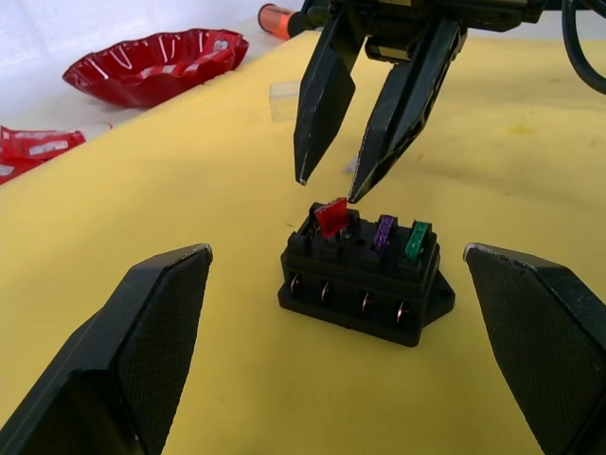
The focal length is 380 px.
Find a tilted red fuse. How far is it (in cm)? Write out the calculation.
Pixel: (329, 216)
Opposite edges: (318, 226), (347, 211)
Span in pixels = √((347 - 318)² + (226 - 211)²) = 33 px
Real span ≈ 1.5 cm
Depth = focal length × real span / span in pixels = 380 × 1.5 / 33 = 17.3 cm
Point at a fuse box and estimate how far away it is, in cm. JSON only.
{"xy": [364, 279], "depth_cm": 15.2}
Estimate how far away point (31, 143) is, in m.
0.367
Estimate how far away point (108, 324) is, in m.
0.062
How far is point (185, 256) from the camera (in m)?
0.087
